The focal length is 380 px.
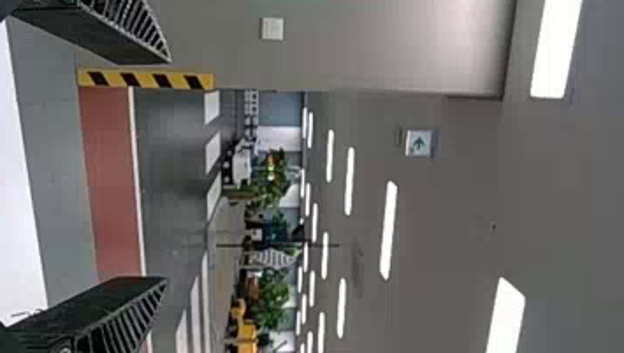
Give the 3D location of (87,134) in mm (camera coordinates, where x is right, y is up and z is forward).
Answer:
(-1520, 286, 2532)

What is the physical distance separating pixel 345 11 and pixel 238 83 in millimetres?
790

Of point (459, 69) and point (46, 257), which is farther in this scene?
point (459, 69)

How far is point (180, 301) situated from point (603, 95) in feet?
16.215

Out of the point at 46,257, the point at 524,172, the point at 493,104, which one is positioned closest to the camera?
the point at 46,257

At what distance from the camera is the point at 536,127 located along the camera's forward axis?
2.196m

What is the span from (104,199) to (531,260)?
9.539 ft

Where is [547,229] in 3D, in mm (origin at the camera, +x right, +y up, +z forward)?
(1303, -292, 2110)

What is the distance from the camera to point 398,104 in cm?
465.8

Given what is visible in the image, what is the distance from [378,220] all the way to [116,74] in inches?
160.19

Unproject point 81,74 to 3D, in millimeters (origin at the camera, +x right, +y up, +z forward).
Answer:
(-1385, 615, 2245)

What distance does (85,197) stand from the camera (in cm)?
240.4

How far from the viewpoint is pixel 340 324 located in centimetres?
792.2

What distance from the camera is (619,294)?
1.675m

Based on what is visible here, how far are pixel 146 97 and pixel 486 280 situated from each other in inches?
131.25

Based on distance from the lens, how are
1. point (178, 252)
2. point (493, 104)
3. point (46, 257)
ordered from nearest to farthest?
1. point (46, 257)
2. point (493, 104)
3. point (178, 252)

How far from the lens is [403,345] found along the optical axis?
4.483m

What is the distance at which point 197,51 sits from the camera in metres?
2.270

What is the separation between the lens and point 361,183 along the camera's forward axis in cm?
653.1

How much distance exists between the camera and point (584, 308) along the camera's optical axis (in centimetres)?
186.1

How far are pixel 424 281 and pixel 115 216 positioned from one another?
9.582 ft

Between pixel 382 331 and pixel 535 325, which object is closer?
pixel 535 325

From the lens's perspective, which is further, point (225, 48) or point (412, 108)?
point (412, 108)
